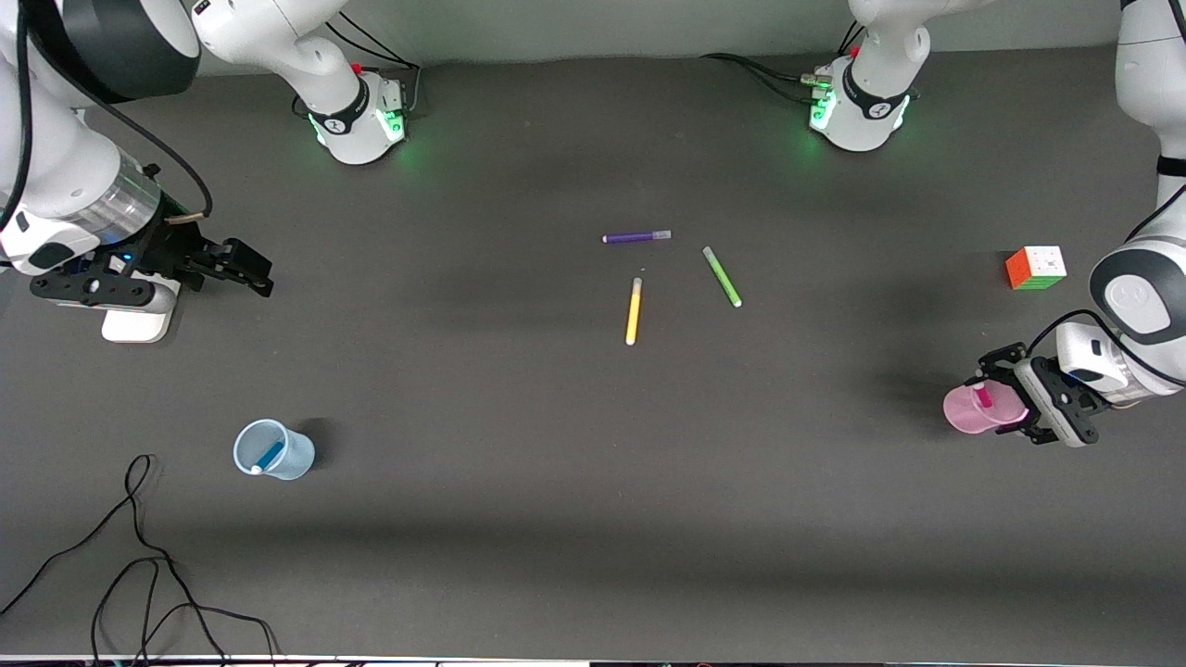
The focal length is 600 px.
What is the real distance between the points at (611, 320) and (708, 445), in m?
0.28
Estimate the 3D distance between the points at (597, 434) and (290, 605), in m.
0.56
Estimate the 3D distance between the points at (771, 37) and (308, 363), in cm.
115.8
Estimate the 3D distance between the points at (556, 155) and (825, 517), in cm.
84.7
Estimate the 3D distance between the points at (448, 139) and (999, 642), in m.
1.32
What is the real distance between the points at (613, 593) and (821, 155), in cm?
92.4
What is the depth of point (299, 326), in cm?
114.6
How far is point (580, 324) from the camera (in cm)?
112.3
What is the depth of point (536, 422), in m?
1.06
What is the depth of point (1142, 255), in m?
0.65
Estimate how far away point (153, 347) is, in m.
1.15
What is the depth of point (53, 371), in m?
1.14
